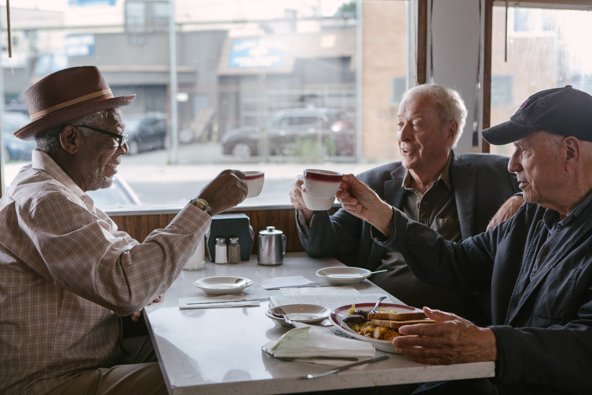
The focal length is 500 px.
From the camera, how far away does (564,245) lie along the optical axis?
4.98 feet

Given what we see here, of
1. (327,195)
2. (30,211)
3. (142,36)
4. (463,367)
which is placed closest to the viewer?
(463,367)

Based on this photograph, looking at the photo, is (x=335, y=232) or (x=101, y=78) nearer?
(x=101, y=78)

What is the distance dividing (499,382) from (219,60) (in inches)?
106

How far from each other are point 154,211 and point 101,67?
2.92ft

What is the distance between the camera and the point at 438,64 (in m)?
3.00

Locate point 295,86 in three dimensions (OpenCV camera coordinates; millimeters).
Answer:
(-1, -817, 3693)

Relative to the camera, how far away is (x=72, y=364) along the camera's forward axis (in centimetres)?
154

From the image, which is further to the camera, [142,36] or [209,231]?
[142,36]

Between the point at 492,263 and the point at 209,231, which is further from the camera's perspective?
the point at 209,231

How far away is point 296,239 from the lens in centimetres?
281

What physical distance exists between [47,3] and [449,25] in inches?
89.6

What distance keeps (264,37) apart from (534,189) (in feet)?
7.40

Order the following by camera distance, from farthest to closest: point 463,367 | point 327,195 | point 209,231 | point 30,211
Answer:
point 209,231 → point 327,195 → point 30,211 → point 463,367

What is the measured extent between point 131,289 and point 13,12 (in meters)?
1.95

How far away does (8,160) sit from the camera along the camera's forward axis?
257cm

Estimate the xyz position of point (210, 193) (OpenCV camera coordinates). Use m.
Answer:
(-0.28, -0.01, 1.66)

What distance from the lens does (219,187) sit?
1.68 m

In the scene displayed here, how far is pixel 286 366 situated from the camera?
1.19 metres

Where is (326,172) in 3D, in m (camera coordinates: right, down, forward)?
(0.11, -0.09, 1.86)

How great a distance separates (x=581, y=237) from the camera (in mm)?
1476

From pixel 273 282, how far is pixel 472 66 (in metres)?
1.89

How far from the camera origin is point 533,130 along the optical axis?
5.18 ft
